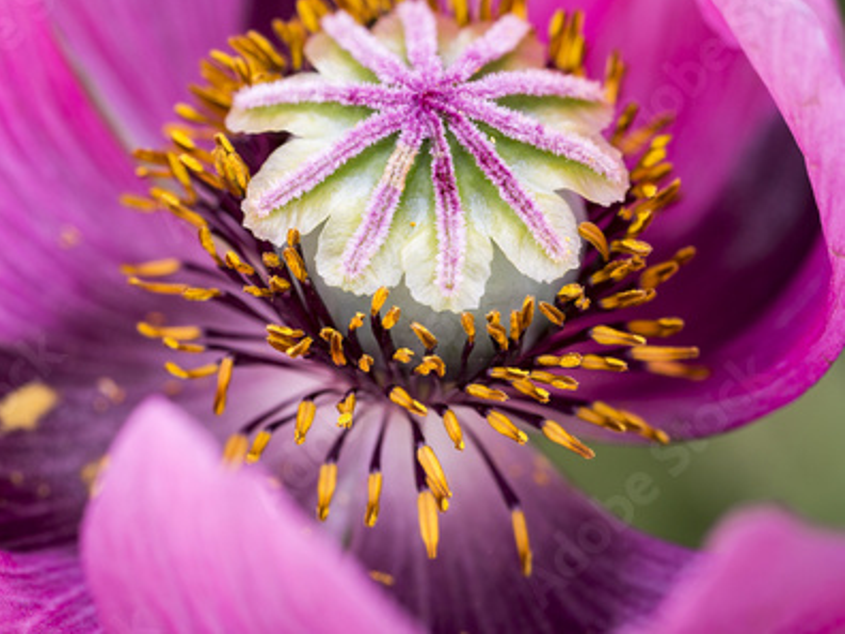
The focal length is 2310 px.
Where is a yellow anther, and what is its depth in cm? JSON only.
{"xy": [662, 353], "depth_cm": 10.4}
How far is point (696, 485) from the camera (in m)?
0.124
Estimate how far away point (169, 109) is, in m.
0.118
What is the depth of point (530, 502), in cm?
10.8
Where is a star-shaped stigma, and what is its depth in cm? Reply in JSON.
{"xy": [427, 152], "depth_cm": 10.4}
